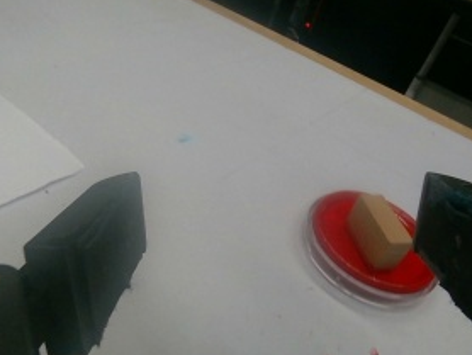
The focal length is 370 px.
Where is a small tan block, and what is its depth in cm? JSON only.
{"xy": [379, 235], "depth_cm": 18.7}
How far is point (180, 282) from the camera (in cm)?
17.5
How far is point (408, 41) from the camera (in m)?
1.551
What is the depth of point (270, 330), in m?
0.168
